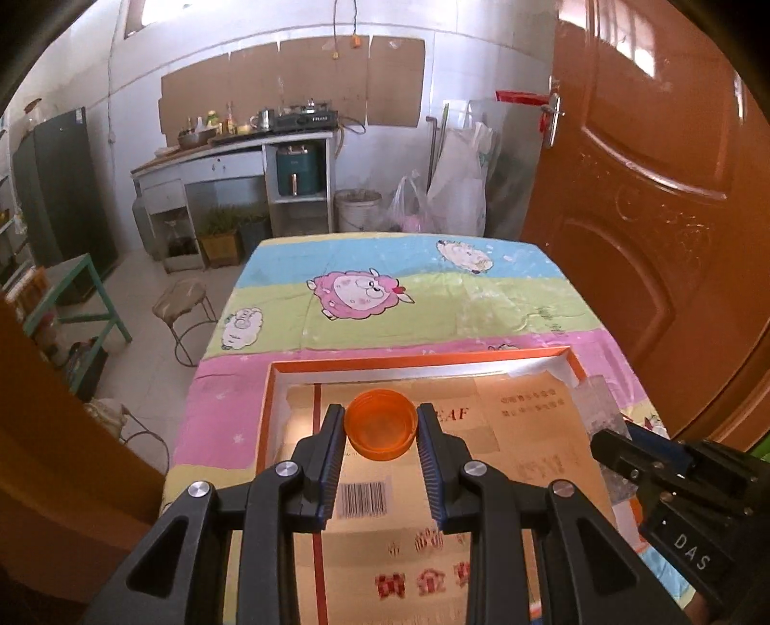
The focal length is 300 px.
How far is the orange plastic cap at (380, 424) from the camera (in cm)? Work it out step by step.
Real size ≈ 3.0 cm
Edge pixels: (380, 388), (380, 461)
Apparent size = 461 - 388 = 73 px
Distance = focal length * real size / apparent size = 300 * 3.0 / 73 = 12.3 cm
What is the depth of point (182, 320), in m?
1.252
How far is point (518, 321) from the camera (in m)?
0.348
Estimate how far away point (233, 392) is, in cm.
25.2
